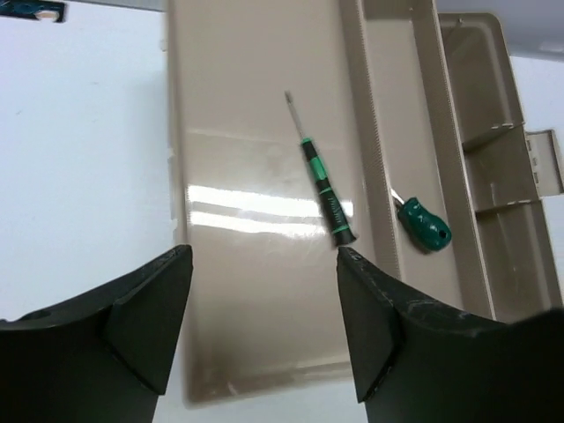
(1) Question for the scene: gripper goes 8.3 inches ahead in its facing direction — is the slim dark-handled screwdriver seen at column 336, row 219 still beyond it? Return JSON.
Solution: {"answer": false}
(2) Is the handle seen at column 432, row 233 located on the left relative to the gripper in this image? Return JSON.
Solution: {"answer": false}
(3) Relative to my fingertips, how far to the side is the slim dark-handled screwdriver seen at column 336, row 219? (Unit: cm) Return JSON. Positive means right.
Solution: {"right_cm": 5.6}
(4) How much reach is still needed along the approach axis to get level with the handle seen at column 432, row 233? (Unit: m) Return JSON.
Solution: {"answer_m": 0.127}
